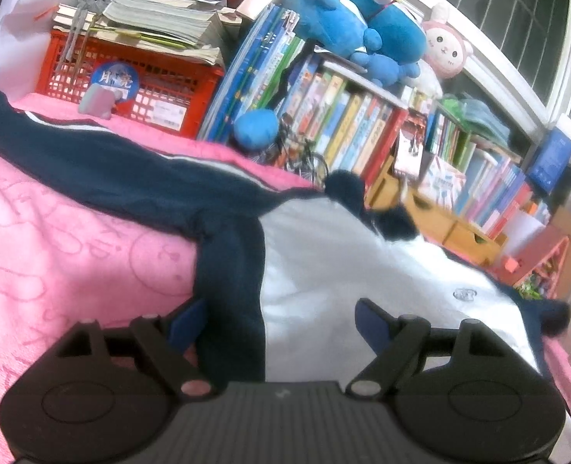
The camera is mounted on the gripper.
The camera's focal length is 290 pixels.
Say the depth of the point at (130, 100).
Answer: Measured from the camera, the point at (130, 100) is 40.9 centimeters away.
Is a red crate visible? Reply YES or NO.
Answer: YES
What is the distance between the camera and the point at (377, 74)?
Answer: The depth of the point at (377, 74) is 50.0 centimeters.
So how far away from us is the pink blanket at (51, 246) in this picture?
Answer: Relative to the camera, the pink blanket at (51, 246) sits at a depth of 13.2 centimeters.
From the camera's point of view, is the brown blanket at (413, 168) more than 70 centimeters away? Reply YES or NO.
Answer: I can't tell, because I don't see any brown blanket.
